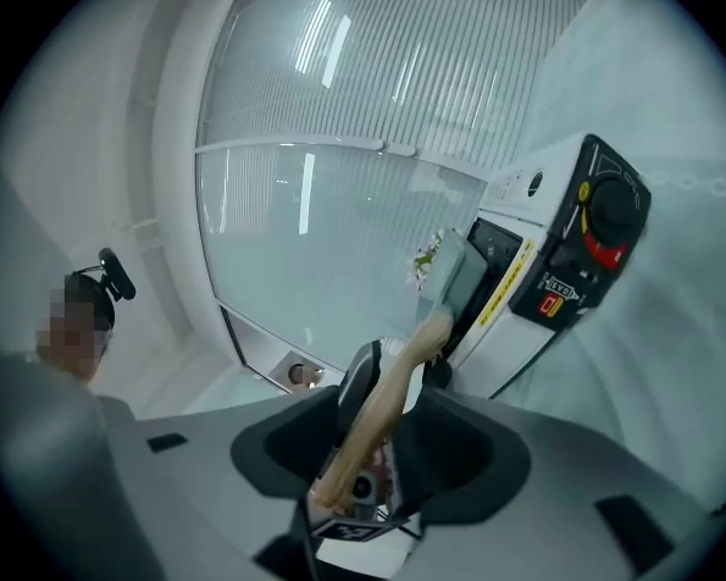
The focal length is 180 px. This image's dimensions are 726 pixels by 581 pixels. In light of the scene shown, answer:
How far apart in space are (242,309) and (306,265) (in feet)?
2.618

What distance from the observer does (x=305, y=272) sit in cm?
82.3

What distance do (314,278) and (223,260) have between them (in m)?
0.751

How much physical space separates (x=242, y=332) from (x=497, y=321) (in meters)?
2.092

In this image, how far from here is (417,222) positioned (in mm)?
553

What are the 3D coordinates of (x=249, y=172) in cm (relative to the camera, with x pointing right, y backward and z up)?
(-52.7, -70.7, 54.3)

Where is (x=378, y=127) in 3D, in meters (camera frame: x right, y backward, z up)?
(0.040, -0.463, 0.502)

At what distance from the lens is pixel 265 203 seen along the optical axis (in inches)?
29.33

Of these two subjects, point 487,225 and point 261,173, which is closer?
point 487,225

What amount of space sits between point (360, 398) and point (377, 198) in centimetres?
57.8

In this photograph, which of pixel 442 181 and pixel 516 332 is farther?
pixel 442 181

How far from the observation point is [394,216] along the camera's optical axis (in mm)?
573

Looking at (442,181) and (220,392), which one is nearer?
(442,181)

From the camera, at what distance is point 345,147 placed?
52.7 centimetres

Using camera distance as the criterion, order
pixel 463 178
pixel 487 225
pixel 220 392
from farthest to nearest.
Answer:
pixel 220 392
pixel 463 178
pixel 487 225

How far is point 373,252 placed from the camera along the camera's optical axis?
65.6 centimetres

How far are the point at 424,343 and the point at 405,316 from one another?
594 mm

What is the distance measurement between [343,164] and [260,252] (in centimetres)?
60.9

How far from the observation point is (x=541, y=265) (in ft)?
0.282

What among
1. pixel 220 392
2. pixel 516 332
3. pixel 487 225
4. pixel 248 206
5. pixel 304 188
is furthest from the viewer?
pixel 220 392

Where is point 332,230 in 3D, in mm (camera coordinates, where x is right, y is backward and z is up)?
(-116, -680, 229)

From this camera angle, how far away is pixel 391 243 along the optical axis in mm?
618

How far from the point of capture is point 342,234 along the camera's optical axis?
2.212ft
